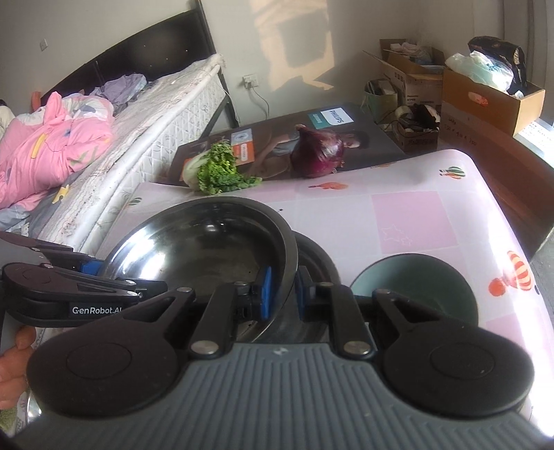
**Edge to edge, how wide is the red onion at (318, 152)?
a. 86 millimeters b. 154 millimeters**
a

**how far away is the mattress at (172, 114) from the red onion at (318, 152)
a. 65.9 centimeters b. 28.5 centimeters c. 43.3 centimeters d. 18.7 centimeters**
a

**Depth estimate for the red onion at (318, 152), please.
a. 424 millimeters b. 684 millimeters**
a

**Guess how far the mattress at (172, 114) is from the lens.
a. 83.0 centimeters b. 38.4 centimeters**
a

